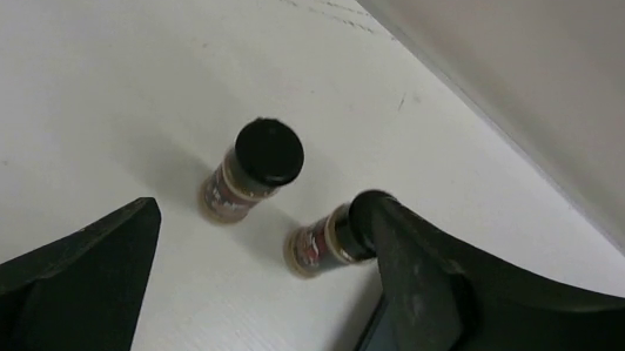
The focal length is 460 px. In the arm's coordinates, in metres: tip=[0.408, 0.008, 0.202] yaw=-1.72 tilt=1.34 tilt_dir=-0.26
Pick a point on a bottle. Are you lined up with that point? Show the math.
Bottle: pixel (264, 162)
Going straight down, the gripper lands at: (155, 291)
Gap right in the image ≈ 0.034 m
Gap up in the image ≈ 0.057 m
Image right, in the arm's axes = (cos(yaw), sin(yaw)) = (cos(-1.72), sin(-1.72)) = (-0.149, -0.989)
Image up, in the arm's axes = (-sin(yaw), cos(yaw)) = (0.989, -0.149)
Move = gap right · image right + gap up · image up = 0.034 · (-0.149, -0.989) + 0.057 · (0.989, -0.149) = (0.051, -0.042) m
New position = tip + move = (0.408, 0.008) + (0.051, -0.042) = (0.459, -0.034) m
Length of the move = √(0.051² + (-0.042)²) = 0.066 m
Lined up (within 0.02 m)? 0.066 ≥ 0.02, so no
